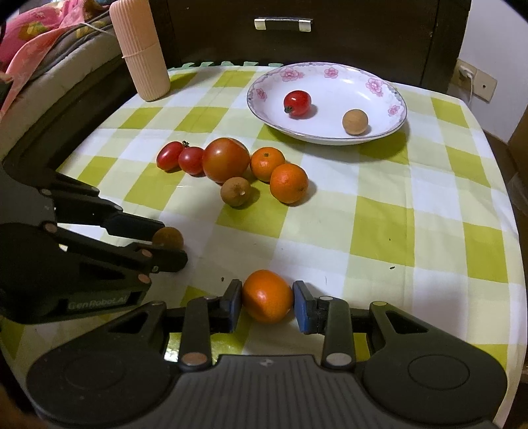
When painting this scene from back to front, would the small tan-brown round fruit at x=235, y=191 be painted after the small orange at x=266, y=295?
No.
In a nearest-first ordering of the small orange at x=266, y=295 and the tomato at x=297, y=102 by distance from the camera, would placing the tomato at x=297, y=102 second be correct or wrong?
Correct.
